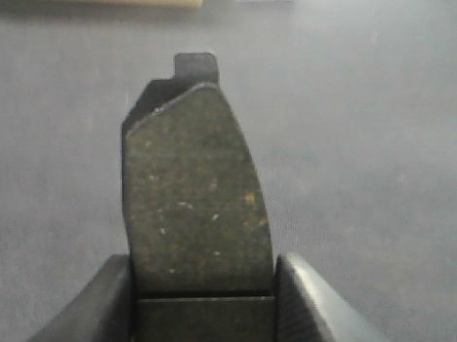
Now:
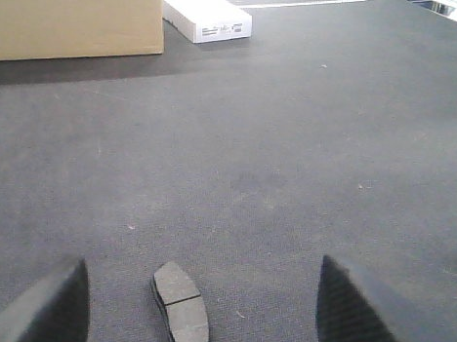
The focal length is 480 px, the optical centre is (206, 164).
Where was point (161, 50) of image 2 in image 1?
[200, 3]
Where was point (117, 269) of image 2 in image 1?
hidden
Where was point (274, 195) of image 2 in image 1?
[308, 176]
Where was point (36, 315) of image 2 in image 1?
on the gripper
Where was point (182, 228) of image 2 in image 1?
hidden
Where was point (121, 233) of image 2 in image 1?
hidden
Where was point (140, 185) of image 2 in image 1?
hidden
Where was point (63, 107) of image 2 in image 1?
[93, 52]
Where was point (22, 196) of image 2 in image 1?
[42, 144]
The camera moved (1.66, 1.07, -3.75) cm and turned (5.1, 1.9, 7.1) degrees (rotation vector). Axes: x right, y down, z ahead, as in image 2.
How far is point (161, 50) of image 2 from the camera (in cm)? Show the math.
Match in image 1: (200, 3)
Lens distortion: small
With the camera's turn undone = (200, 3) rotated by (-5.1, -1.9, -7.1) degrees = (168, 52)
Disparity in x = 168 - 161 = 7 px, too small to triangulate
Depth by eye ≈ 97.6 cm
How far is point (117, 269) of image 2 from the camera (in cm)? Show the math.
Match in image 1: hidden, so can't triangulate
Depth by eye ≈ 45.4 cm
